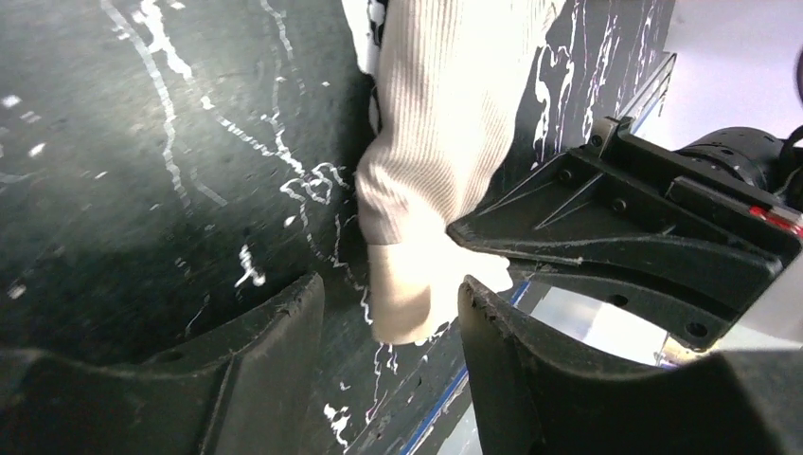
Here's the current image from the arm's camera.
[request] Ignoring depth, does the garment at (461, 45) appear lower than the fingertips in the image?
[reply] no
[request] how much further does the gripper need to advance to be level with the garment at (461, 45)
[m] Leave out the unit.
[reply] 0.048
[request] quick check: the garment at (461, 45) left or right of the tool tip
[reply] right
